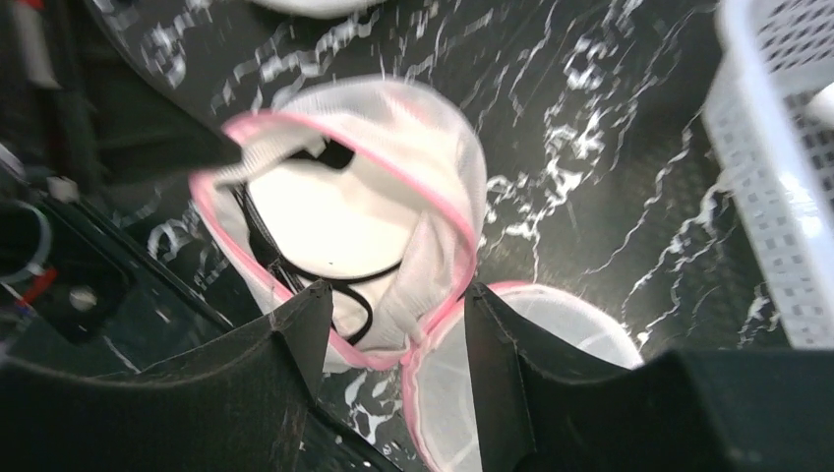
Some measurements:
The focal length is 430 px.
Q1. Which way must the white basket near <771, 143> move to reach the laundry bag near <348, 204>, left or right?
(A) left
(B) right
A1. (A) left

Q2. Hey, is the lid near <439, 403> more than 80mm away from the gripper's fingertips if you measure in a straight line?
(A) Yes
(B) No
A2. (A) Yes

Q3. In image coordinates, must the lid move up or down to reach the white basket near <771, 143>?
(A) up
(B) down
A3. (A) up

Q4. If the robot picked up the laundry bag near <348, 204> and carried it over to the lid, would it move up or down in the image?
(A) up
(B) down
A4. (B) down

